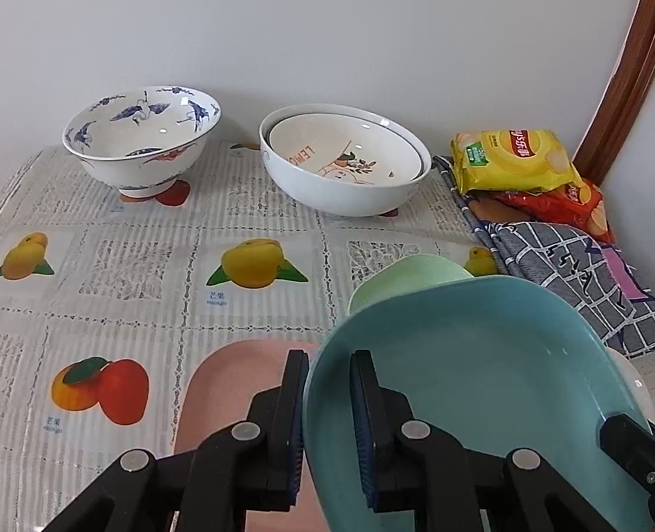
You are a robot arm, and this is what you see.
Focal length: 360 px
Pick the nearer of pixel 326,405 and the pink plate seen at 228,390. -> pixel 326,405
Pick the nearer of the blue-patterned bowl seen at 142,142 and pixel 532,307. -> pixel 532,307
Pick the nearer of pixel 284,240 and pixel 510,56. -> pixel 284,240
